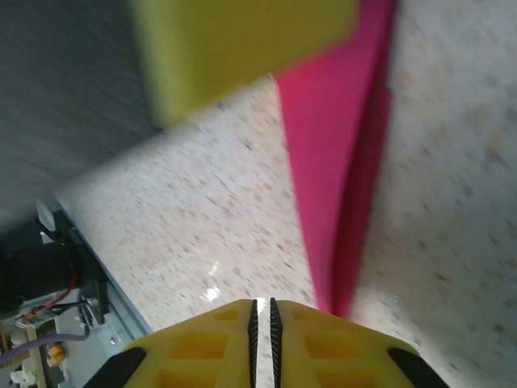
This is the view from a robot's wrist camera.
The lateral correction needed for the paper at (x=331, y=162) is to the right.
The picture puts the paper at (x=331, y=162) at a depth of 10.3 centimetres.
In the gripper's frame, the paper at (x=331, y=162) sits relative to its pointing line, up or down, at 3.7 centimetres up.
